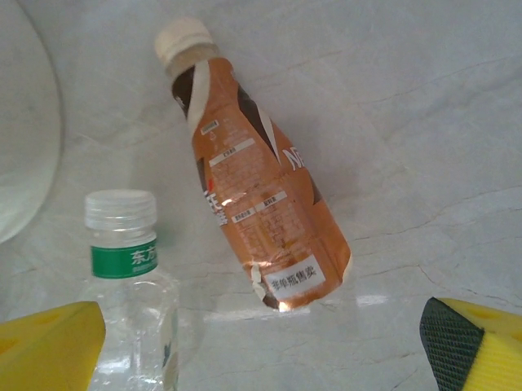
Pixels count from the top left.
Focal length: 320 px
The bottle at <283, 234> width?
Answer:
5.1 cm.
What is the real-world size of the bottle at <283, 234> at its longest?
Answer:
16.9 cm.
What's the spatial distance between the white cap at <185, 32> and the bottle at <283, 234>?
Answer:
12.4 cm.
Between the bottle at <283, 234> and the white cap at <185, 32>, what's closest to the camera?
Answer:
The bottle.
